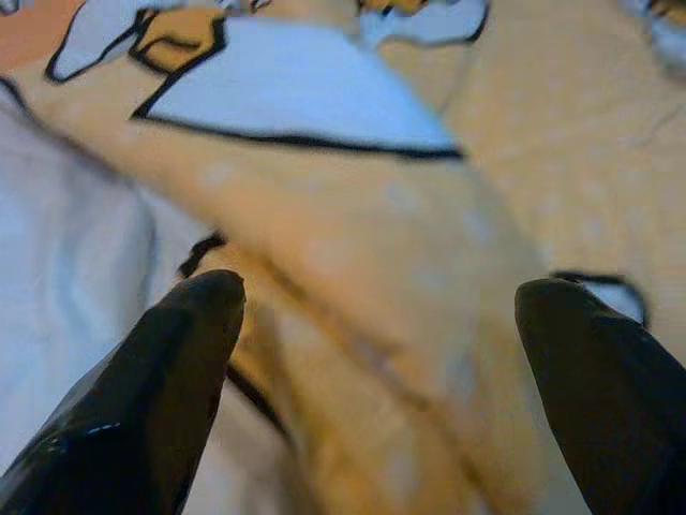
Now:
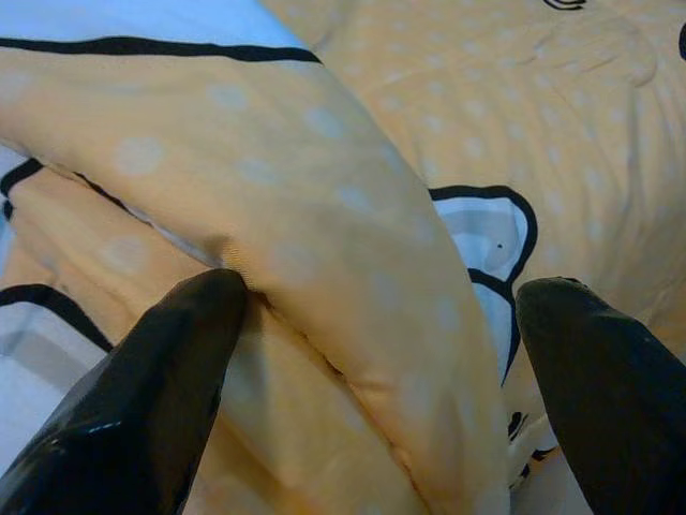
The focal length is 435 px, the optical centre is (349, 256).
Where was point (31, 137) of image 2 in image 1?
[232, 226]
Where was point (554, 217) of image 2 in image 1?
[669, 310]
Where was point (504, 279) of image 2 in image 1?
hidden
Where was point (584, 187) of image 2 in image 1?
out of view
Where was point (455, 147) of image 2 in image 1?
[571, 230]
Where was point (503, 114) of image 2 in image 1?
[620, 197]
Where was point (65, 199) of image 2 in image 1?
[254, 284]
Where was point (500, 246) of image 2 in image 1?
hidden
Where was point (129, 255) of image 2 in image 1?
[311, 348]
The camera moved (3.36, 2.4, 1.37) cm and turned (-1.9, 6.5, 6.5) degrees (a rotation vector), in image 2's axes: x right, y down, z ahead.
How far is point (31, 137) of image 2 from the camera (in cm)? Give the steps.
Match in image 1: (232, 226)
Lens distortion: small
Without the rotation = (232, 226) rotated by (1.9, -6.5, -6.5) degrees = (173, 227)
Parallax in x = 173 - 31 = 142 px
Pixels from centre = 173 - 349 = -176 px
Depth = (focal length * move right - pixels from centre * move ahead) / parallax = (435 * 3.36 - (-176) * 1.37) / 142 = (1461.6 - (-241.12)) / 142 = 1702.72 / 142 = 12.0 cm
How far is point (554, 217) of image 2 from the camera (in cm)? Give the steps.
Match in image 1: (669, 310)
Lens distortion: small
Without the rotation = (669, 310) rotated by (1.9, -6.5, -6.5) degrees = (601, 261)
Parallax in x = 601 - 554 = 47 px
Pixels from centre = 601 - 349 = 252 px
Depth = (focal length * move right - pixels from centre * move ahead) / parallax = (435 * 3.36 - 252 * 1.37) / 47 = (1461.6 - 345.24) / 47 = 1116.36 / 47 = 23.8 cm
